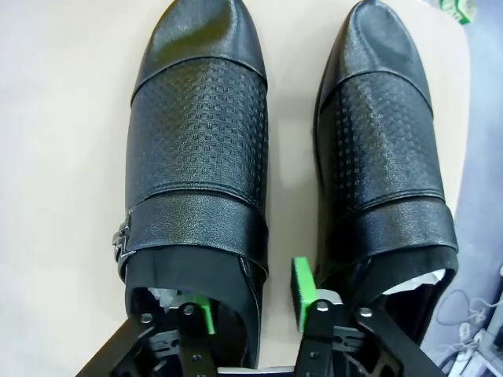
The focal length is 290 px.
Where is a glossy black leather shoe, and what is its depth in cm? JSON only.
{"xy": [194, 233], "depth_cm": 10.9}
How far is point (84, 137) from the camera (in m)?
0.185
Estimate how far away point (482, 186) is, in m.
1.156
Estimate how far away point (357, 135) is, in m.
0.144
